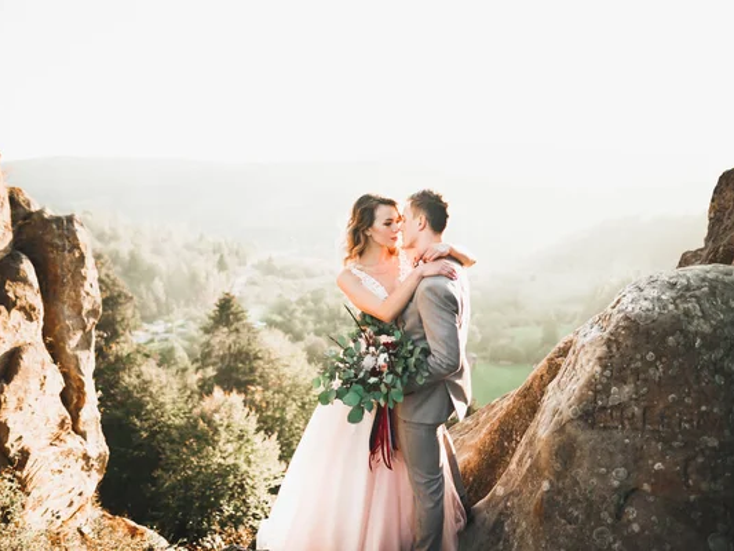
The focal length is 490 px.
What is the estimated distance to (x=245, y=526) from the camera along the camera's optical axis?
20.0 meters

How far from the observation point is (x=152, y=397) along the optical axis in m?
26.2

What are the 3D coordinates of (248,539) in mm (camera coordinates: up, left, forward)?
(-8812, 3964, 16410)

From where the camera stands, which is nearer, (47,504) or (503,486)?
(503,486)

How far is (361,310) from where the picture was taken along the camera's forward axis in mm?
4673

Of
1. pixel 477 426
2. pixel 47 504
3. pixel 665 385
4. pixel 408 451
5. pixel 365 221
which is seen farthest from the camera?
pixel 47 504

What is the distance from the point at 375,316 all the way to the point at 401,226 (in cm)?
98

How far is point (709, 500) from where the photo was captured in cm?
348

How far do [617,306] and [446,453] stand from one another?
223 centimetres

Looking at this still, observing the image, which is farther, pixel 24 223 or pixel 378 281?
pixel 24 223

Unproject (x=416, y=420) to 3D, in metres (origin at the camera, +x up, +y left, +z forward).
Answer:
(-1.25, -0.42, 4.26)

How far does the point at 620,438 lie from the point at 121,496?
26124 mm

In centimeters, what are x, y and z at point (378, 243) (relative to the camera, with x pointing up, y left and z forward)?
(34, -11, 520)

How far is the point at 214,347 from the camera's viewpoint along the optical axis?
114 ft

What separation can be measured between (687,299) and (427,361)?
6.50 ft

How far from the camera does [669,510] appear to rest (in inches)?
138

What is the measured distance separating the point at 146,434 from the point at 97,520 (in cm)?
1339

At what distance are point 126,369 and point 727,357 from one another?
2910 centimetres

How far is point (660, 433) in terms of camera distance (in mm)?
3625

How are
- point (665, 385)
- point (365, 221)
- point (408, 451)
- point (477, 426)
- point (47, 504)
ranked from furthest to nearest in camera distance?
point (47, 504) → point (477, 426) → point (365, 221) → point (408, 451) → point (665, 385)

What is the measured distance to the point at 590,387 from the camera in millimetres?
3852

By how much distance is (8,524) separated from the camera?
31.9 feet

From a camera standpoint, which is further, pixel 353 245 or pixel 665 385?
pixel 353 245
